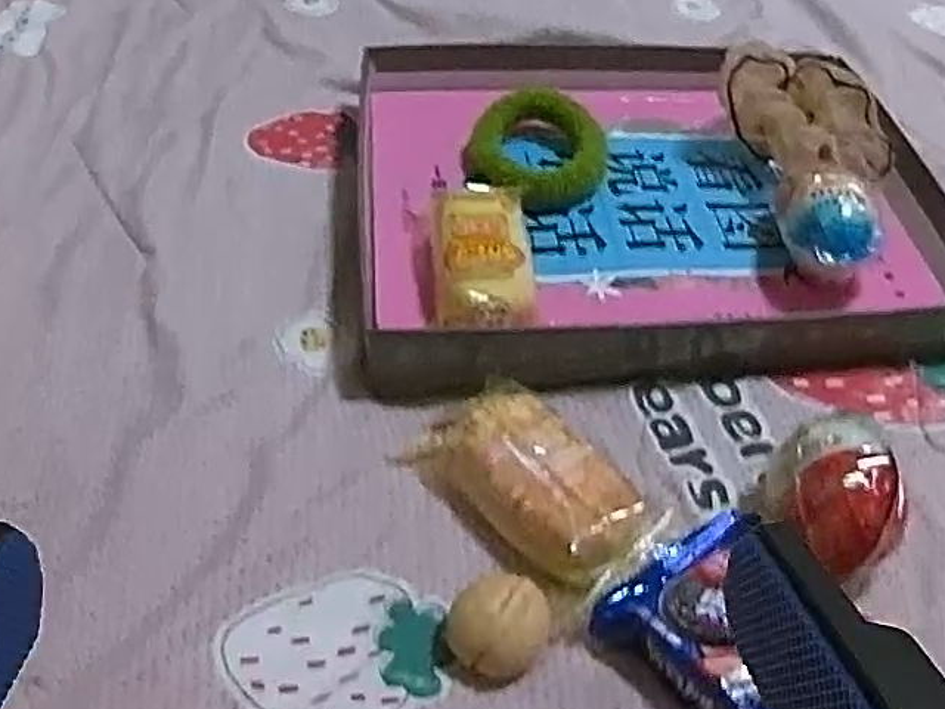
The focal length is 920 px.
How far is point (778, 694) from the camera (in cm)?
9.4
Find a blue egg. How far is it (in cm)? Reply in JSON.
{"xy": [833, 219], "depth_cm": 38.2}
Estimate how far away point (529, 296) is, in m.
0.378
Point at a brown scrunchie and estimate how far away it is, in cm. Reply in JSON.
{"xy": [814, 115], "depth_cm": 47.5}
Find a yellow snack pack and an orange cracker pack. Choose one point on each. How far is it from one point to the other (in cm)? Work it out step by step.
Yellow snack pack: at (482, 251), depth ≈ 38.9 cm
Orange cracker pack: at (538, 483), depth ≈ 30.3 cm
Difference in the image plane ≈ 8.2 cm
Depth difference = 38.9 − 30.3 = 8.6 cm
Total distance = √(difference in the image plane² + depth difference²) = √(8.2² + 8.6²) = 11.9 cm
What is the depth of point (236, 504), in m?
0.322
